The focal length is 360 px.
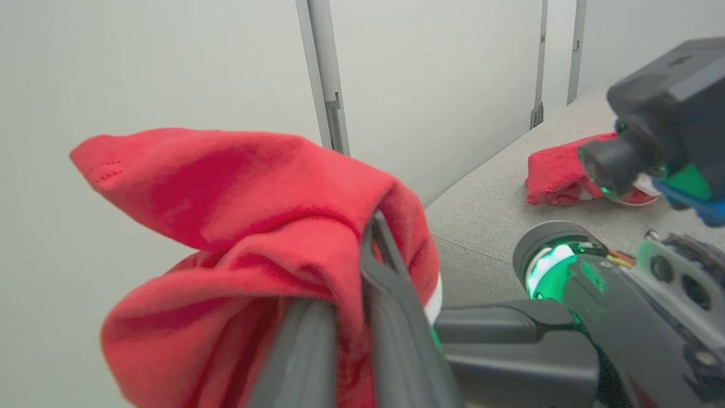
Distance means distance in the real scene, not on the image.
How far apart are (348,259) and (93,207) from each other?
0.518 meters

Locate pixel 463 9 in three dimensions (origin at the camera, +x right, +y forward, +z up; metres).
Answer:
(0.279, 0.962, 0.538)

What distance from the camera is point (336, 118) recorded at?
739mm

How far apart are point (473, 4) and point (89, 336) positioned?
1144 millimetres

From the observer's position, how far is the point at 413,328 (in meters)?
0.064

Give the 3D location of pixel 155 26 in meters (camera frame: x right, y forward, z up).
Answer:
(-0.273, 0.458, 0.235)

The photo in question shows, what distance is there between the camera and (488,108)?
1.202m

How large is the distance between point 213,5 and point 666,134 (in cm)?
57.7

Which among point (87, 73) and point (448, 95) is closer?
point (87, 73)

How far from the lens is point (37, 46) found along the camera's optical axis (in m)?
0.379

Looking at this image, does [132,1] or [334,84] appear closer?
[132,1]

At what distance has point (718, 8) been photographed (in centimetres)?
98.2

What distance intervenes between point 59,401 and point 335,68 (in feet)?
2.293

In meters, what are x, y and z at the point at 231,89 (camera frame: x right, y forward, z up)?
(-0.205, 0.556, 0.181)

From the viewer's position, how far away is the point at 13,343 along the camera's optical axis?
0.429 meters

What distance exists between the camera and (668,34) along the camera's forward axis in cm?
110.3

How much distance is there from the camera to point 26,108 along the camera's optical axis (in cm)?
38.5

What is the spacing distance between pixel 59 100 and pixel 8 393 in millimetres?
380

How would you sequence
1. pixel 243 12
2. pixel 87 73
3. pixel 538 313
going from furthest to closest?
pixel 243 12 > pixel 87 73 > pixel 538 313

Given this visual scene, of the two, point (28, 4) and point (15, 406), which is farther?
point (15, 406)

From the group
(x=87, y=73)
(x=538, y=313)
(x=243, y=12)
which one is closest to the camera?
(x=538, y=313)

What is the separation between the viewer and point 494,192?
57.0 cm

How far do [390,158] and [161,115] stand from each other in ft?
1.749
